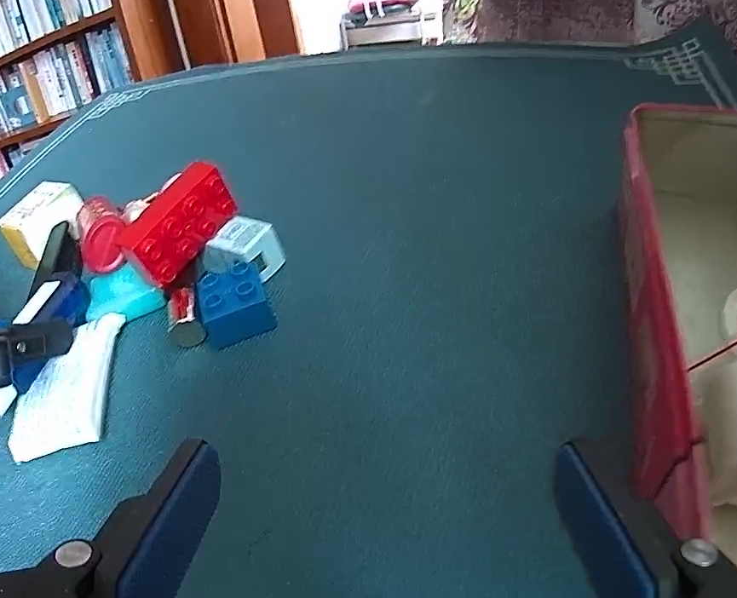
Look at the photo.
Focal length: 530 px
**Question:** I need to know which is nearer the camera, pixel x=452, y=40 or pixel x=207, y=283.
**Answer:** Pixel x=207, y=283.

**Question:** Estimate the distance from the camera to pixel x=693, y=245. I need it in centimeters. Roughly is fine.
**Answer:** About 23 centimeters.

**Question:** Does the camera see pixel x=15, y=73 from a shorter distance than pixel x=103, y=112? True or false?
**Answer:** False.

